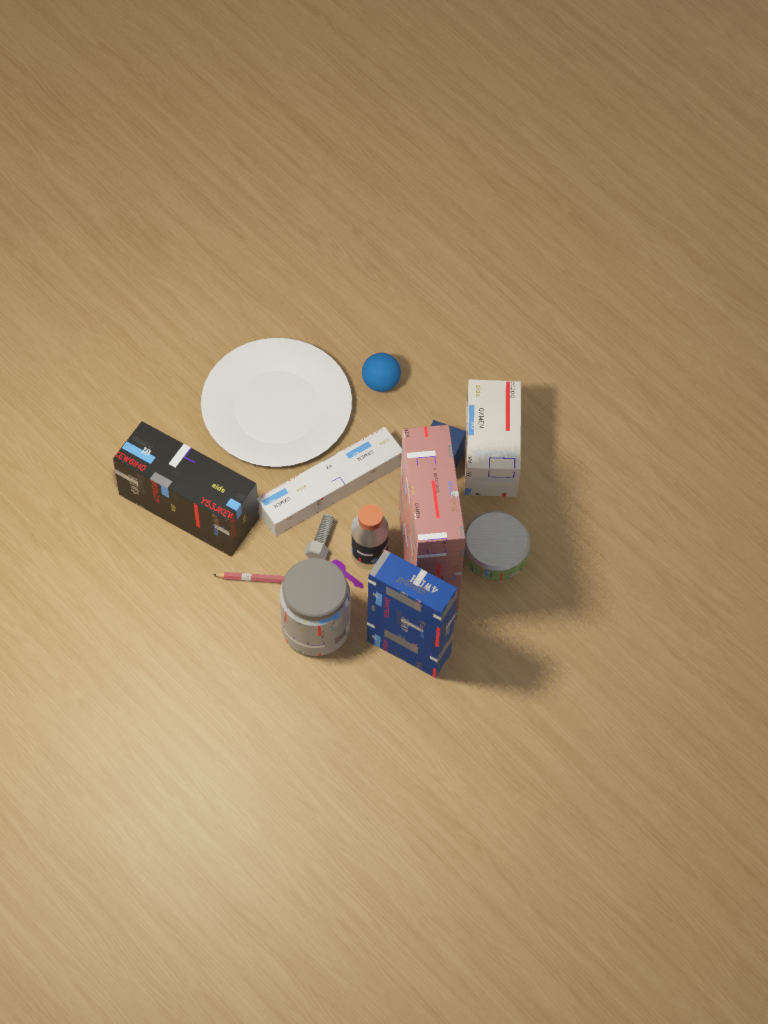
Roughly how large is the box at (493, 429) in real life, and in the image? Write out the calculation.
Actual size ≈ 14.8 cm
Edge pixels: (493, 380), (493, 495)
Size in the image = 495 − 380 = 115 px
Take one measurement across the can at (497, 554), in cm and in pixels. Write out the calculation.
Actual size ≈ 8.8 cm
Edge pixels: (497, 511), (497, 579)
Size in the image = 579 − 511 = 68 px
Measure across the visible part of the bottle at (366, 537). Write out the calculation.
Actual size ≈ 4.5 cm
Edge pixels: (351, 537), (387, 537)
Size in the image = 387 − 351 = 36 px
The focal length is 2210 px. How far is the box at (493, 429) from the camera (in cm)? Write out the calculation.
Depth = focal length × actual size ÷ size in the image = 2210 × 14.8 ÷ 115 = 284.4 cm
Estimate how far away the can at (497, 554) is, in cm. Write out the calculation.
Depth = focal length × actual size ÷ size in the image = 2210 × 8.8 ÷ 68 = 286.0 cm
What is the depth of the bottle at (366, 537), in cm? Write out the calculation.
Depth = focal length × actual size ÷ size in the image = 2210 × 4.5 ÷ 36 = 276.2 cm
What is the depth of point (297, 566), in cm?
267.3
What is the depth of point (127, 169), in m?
3.093
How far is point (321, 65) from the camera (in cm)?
318.8
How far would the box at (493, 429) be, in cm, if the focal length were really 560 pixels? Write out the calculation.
Depth = focal length × actual size ÷ size in the image = 560 × 14.8 ÷ 115 = 72.1 cm
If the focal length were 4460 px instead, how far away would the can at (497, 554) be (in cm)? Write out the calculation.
Depth = focal length × actual size ÷ size in the image = 4460 × 8.8 ÷ 68 = 577.2 cm
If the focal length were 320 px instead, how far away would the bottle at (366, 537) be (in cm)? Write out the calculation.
Depth = focal length × actual size ÷ size in the image = 320 × 4.5 ÷ 36 = 40.0 cm
